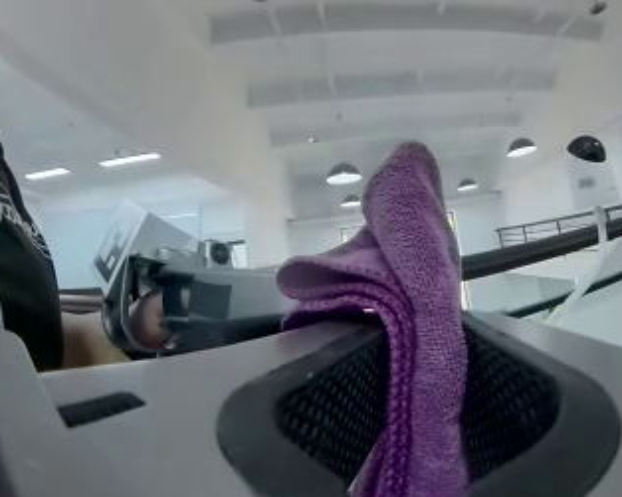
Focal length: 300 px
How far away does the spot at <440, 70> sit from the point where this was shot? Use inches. ~160.3 inches
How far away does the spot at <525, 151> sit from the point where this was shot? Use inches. ~160.0 inches
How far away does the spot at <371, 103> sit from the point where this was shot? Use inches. ~199.1 inches
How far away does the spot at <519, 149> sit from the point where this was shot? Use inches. ~160.8 inches
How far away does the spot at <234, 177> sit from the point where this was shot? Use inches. ~203.8 inches
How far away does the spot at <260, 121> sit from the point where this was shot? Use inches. ~223.8 inches
